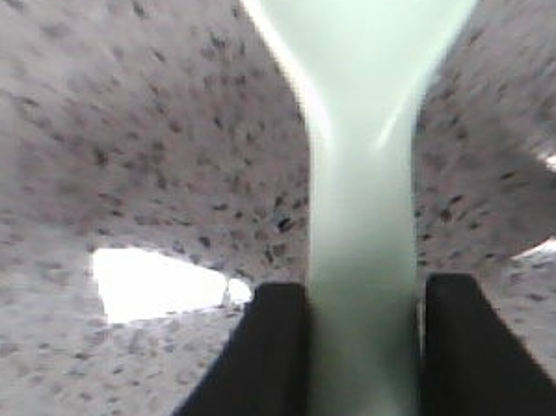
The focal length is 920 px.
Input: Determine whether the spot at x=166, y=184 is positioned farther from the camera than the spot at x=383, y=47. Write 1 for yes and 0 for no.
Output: 1
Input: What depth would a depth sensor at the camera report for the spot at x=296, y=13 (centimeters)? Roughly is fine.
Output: 15 cm
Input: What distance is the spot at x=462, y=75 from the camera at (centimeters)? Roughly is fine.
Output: 17 cm
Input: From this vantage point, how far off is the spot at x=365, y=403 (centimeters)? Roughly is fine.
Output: 11 cm
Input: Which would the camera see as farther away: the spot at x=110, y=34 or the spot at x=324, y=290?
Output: the spot at x=110, y=34
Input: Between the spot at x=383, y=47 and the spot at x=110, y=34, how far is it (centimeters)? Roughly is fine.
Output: 6 cm
